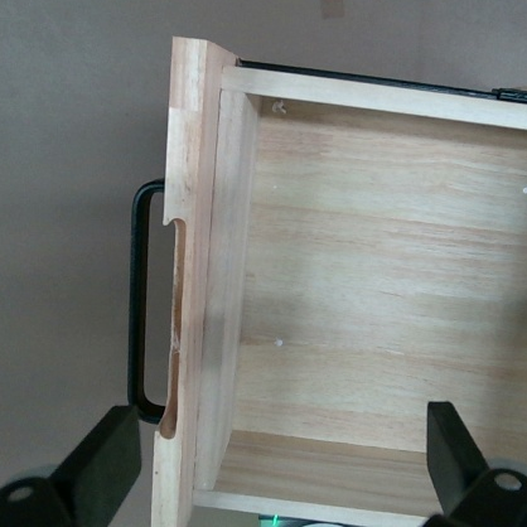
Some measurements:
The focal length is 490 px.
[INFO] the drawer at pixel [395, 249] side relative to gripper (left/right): right
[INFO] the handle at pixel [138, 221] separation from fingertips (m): 0.175
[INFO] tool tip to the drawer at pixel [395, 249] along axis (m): 0.194
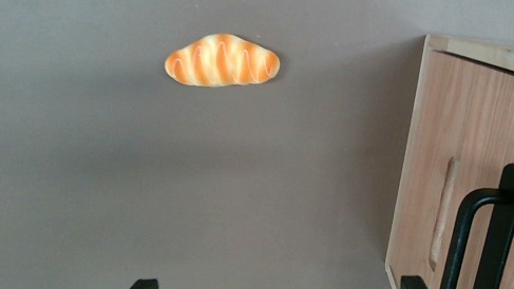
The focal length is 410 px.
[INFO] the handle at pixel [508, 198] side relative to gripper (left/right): right
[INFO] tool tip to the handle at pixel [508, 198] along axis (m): 0.117
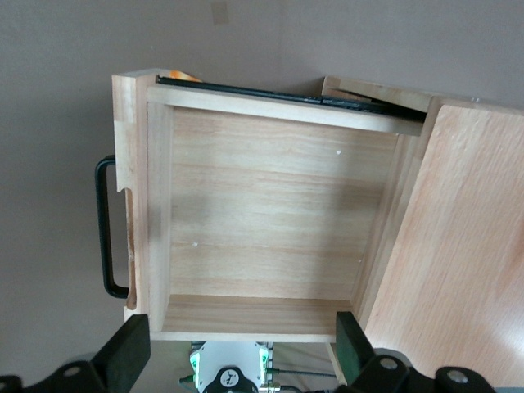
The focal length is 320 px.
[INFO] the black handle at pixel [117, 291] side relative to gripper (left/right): left
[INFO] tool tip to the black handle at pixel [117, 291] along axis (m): 0.184
